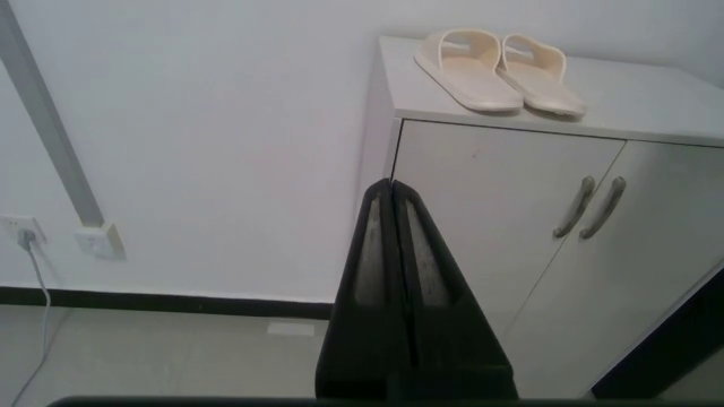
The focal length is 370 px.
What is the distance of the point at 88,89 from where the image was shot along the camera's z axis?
0.682 m

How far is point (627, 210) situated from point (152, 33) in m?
0.805

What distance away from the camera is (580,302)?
640 millimetres

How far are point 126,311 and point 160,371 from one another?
21.4cm

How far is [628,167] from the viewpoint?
1.535 feet

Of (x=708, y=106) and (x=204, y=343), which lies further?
(x=204, y=343)

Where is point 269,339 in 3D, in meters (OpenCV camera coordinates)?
(-0.253, 0.370, 1.037)

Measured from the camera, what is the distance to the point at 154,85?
68.1cm

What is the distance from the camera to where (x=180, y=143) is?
74.9cm

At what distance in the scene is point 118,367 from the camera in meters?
0.933

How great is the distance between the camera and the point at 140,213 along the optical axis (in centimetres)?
84.6

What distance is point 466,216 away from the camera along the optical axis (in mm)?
498

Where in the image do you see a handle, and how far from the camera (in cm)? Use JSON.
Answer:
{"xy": [612, 202], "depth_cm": 48.2}

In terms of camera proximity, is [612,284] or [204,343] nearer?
[612,284]

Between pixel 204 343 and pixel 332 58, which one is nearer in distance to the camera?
pixel 332 58

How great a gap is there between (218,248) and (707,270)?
0.983m

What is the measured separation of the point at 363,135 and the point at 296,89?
0.157 m

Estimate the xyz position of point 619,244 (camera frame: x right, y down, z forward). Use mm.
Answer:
(395, 55, 554)
